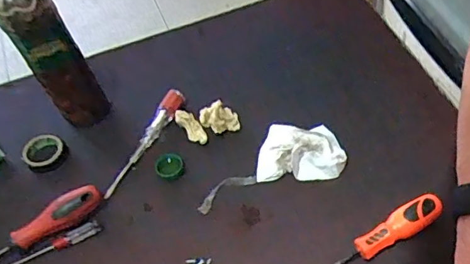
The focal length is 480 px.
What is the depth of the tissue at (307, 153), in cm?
58.9
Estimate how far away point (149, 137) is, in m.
0.598
